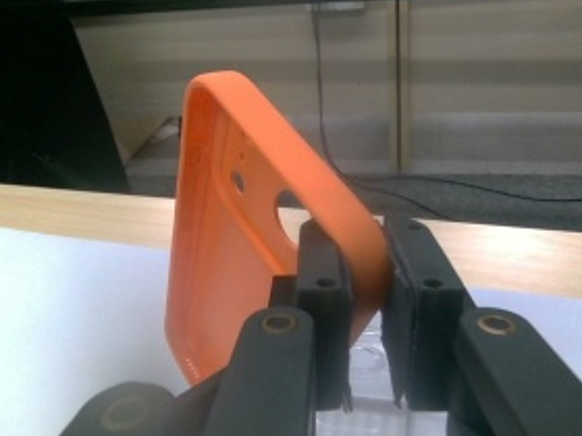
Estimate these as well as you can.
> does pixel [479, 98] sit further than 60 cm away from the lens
Yes
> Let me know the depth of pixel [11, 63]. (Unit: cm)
130 cm
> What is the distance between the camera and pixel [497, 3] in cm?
118 cm
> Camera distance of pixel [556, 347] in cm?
30 cm
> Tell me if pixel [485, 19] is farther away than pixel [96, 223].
Yes
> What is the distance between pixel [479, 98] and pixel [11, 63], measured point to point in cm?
136 cm
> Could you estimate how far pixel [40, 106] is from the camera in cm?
139 cm
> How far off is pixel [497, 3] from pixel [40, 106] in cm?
133 cm
